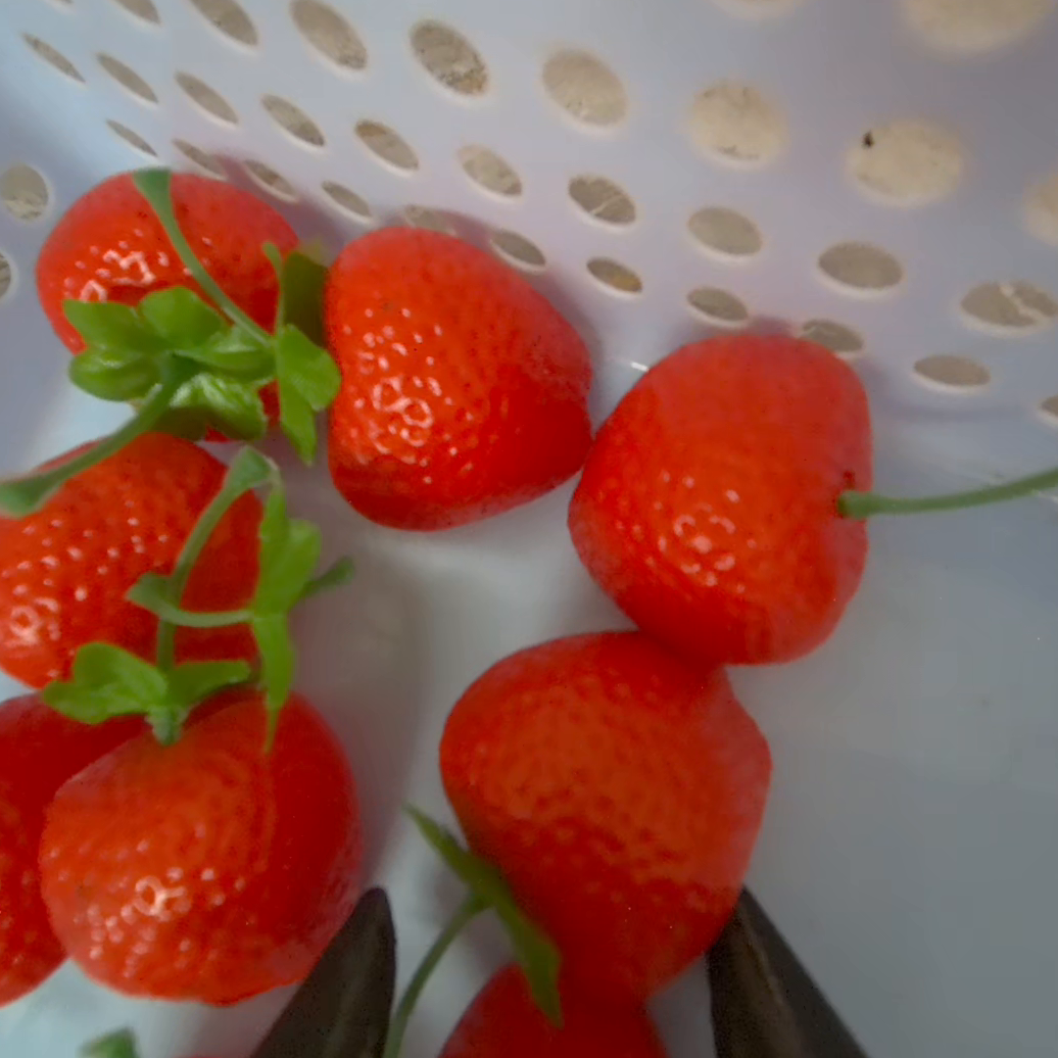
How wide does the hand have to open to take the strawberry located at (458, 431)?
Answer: around 0.03 m
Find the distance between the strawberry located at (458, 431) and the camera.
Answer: around 0.09 m
